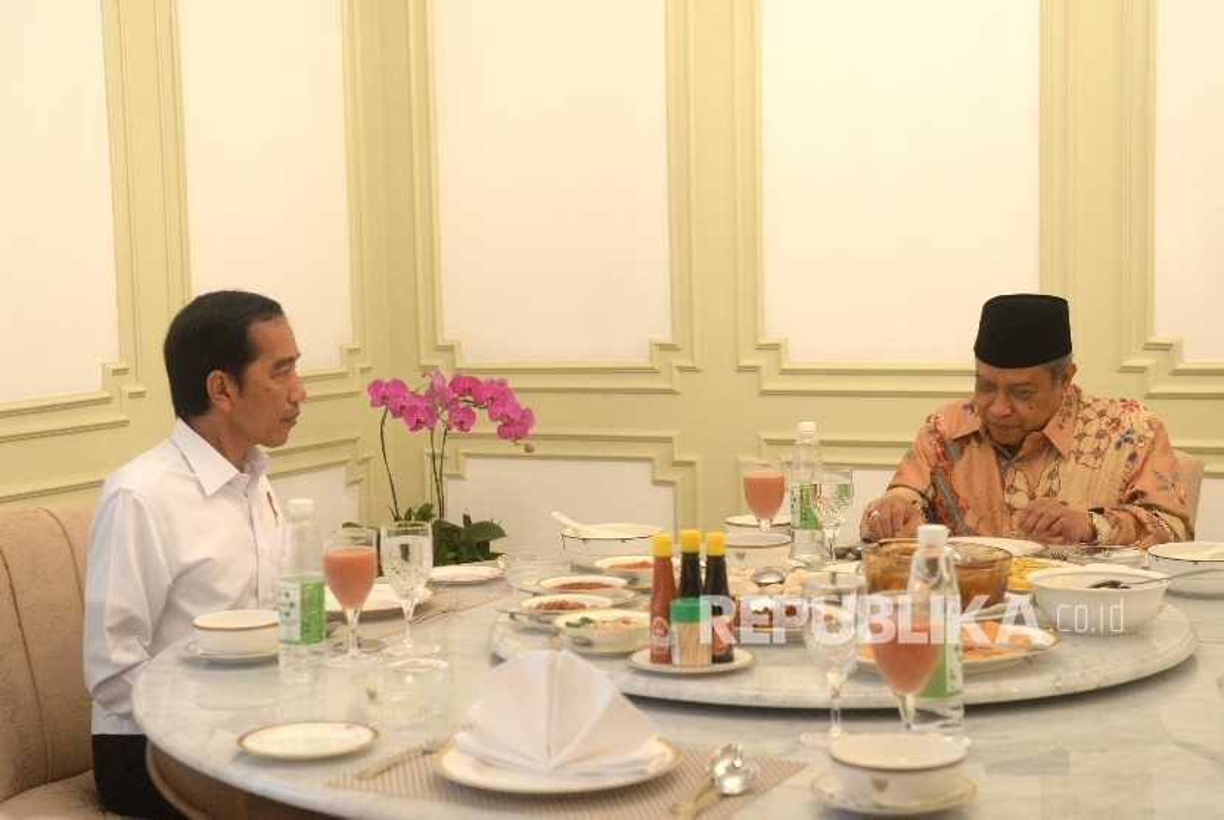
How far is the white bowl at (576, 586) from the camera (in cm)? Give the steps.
Edges: (537, 582), (624, 586)
Real size ≈ 11.5 cm
Size in the image = √((624 − 537)² + (586 − 582)²) = 87 px
Focal length ≈ 2810 px
Depth = focal length × real size / size in the image = 2810 × 11.5 / 87 = 371.4 cm
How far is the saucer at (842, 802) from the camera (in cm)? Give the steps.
Edges: (809, 789), (976, 795)
Real size ≈ 17.2 cm
Size in the image = √((976 − 809)² + (795 − 789)²) = 167 px
Depth = focal length × real size / size in the image = 2810 × 17.2 / 167 = 289.4 cm
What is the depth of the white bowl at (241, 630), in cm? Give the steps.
Edges: (194, 633), (279, 631)
Real size ≈ 10.4 cm
Size in the image = √((279 − 194)² + (633 − 631)²) = 85 px
Depth = focal length × real size / size in the image = 2810 × 10.4 / 85 = 343.8 cm
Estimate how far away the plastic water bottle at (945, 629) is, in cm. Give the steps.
Edges: (930, 524), (941, 736)
Real size ≈ 23.1 cm
Size in the image = √((941 − 930)² + (736 − 524)²) = 212 px
Depth = focal length × real size / size in the image = 2810 × 23.1 / 212 = 306.2 cm
